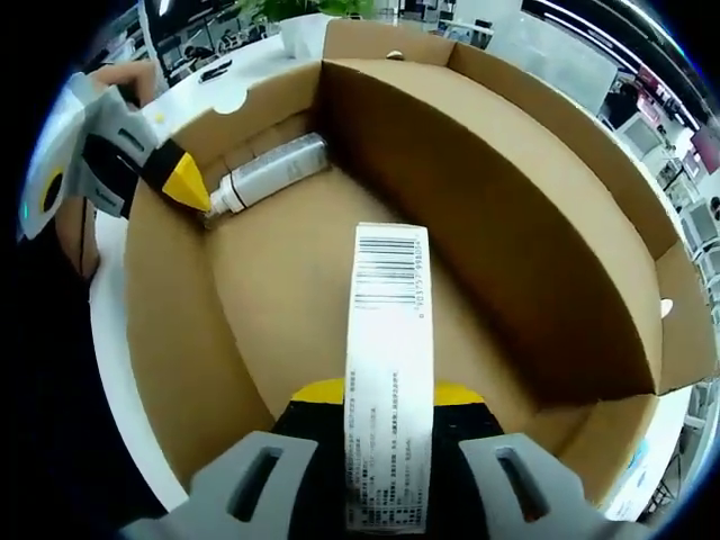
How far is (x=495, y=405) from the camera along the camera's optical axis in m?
0.12

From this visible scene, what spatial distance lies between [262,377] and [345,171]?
0.555 feet

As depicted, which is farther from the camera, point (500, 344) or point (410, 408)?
point (500, 344)

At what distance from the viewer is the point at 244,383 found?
0.361 ft

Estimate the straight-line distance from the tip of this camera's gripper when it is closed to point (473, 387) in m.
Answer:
0.05

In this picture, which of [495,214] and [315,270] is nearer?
[495,214]

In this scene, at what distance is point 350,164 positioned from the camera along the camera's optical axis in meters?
0.19

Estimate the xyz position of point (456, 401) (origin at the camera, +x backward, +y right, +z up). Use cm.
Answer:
(-8.1, 3.1, -4.9)

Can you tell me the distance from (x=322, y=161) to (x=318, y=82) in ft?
0.23

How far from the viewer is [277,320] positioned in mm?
137

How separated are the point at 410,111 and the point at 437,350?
13.6cm

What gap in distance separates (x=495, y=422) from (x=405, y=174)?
0.467 feet

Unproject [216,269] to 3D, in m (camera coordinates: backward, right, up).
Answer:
(-0.149, -0.121, 0.005)

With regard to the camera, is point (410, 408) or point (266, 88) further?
point (266, 88)

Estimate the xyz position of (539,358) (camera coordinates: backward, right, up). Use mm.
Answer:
(-114, 99, -50)

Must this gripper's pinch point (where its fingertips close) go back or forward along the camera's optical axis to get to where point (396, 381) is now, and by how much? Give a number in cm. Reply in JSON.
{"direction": "back", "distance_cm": 5.9}

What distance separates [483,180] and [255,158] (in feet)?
0.56

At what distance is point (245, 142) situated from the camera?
0.467 ft

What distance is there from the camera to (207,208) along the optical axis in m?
0.14

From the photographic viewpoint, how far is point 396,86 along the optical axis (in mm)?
99

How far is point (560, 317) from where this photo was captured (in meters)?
0.09

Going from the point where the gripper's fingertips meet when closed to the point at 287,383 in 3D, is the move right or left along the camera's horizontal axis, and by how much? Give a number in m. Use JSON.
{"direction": "left", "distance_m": 0.064}

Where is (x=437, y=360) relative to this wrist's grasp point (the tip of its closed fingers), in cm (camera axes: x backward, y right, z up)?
(-0.2, 2.4, 0.6)

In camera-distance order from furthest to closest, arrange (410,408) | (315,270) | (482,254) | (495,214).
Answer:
(315,270)
(482,254)
(495,214)
(410,408)

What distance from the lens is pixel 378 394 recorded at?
67 mm

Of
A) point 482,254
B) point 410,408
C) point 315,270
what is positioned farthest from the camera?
point 315,270
